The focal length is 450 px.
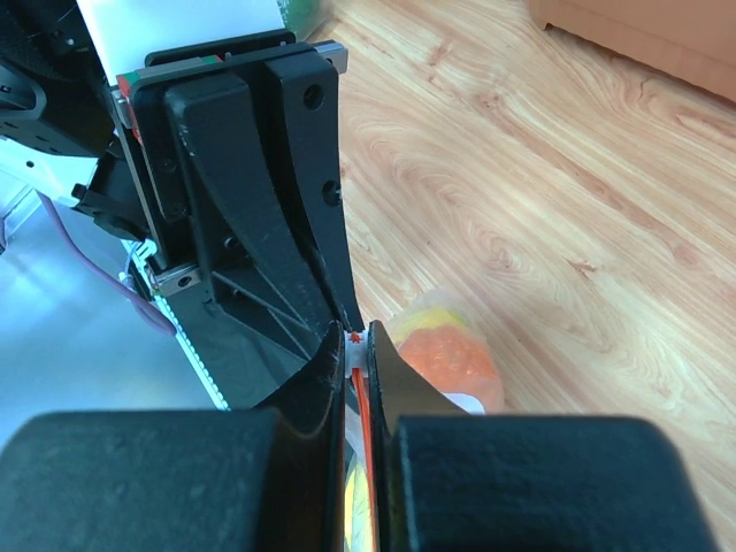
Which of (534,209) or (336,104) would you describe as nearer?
(336,104)

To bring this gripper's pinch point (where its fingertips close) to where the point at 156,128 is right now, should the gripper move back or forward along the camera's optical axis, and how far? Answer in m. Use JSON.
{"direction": "back", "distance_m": 0.025}

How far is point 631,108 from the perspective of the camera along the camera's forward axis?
0.395 m

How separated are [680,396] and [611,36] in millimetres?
301

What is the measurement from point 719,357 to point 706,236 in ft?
0.308

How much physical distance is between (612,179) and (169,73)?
0.378m

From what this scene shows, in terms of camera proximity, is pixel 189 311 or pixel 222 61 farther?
pixel 189 311

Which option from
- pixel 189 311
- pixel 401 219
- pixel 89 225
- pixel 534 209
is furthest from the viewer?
pixel 89 225

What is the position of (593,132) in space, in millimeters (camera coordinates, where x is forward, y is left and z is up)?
(400, -209, 128)

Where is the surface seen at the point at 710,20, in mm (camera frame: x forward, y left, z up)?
(300, -236, 173)

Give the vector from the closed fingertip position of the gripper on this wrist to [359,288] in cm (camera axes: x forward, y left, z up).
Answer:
(28.9, 0.2, 0.7)

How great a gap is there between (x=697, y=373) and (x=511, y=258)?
0.160 meters

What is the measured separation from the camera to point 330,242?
0.506ft

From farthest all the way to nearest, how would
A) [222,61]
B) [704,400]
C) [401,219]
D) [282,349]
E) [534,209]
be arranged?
1. [401,219]
2. [534,209]
3. [704,400]
4. [282,349]
5. [222,61]

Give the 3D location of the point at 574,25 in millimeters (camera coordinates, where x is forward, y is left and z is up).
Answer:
(402, -193, 227)

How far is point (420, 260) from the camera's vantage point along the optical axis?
1.390ft

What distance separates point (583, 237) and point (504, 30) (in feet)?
0.806

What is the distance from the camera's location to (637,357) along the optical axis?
0.338m

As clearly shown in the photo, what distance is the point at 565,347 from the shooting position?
0.358 meters

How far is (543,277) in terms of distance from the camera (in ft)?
1.245

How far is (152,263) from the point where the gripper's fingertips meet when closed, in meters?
0.093

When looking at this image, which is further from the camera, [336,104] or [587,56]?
[587,56]

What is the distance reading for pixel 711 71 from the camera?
13.30 inches

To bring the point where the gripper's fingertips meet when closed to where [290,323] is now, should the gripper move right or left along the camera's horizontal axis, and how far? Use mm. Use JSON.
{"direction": "left", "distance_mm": 28}

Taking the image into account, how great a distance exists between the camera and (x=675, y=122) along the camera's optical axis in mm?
378

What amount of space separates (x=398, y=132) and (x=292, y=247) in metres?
0.361

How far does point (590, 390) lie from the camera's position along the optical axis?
342 mm
